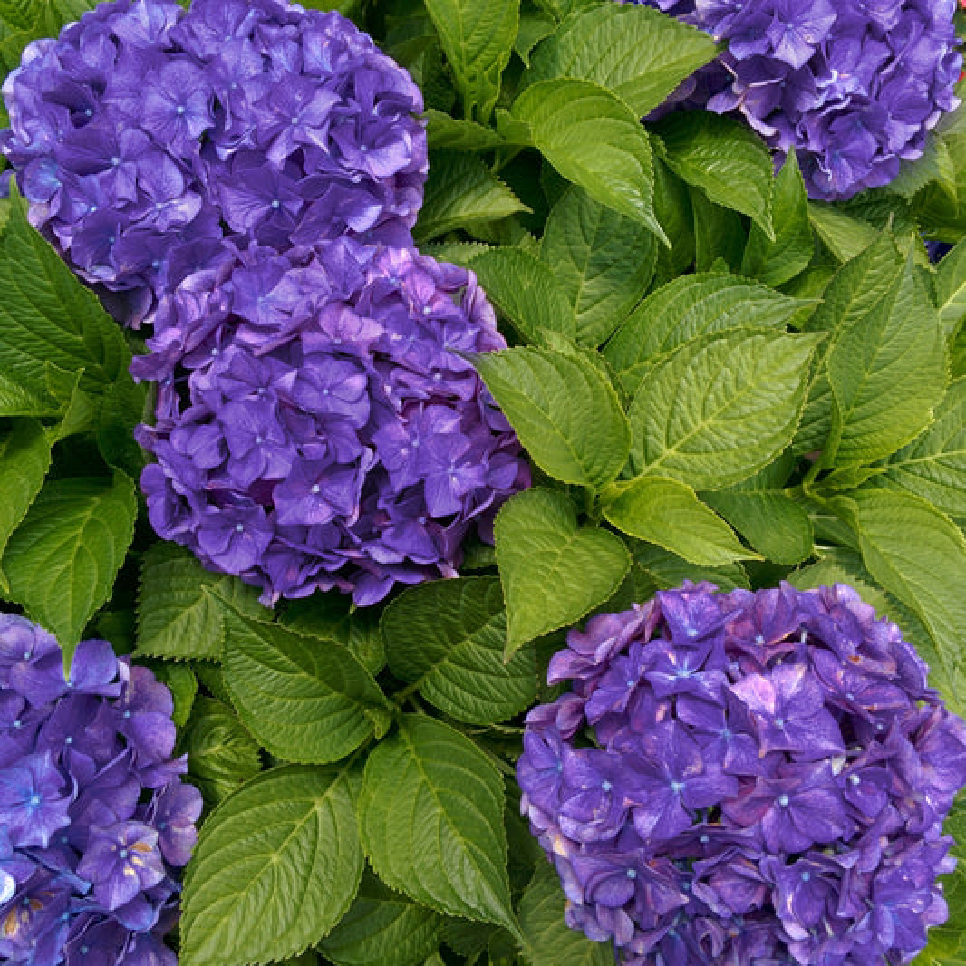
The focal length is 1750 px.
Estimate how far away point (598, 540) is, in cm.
72.9
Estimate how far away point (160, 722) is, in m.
0.73
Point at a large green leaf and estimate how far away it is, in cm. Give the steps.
Location: (437, 821)
Edges: (399, 722), (484, 921)
Size in pixels = √((484 - 399)² + (921 - 722)²) = 216 px
True size ≈ 9.0 cm
Distance from the camera = focal length × true size / size in pixels = 1750 × 9.0 / 216 = 72.9 cm
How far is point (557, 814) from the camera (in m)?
0.68
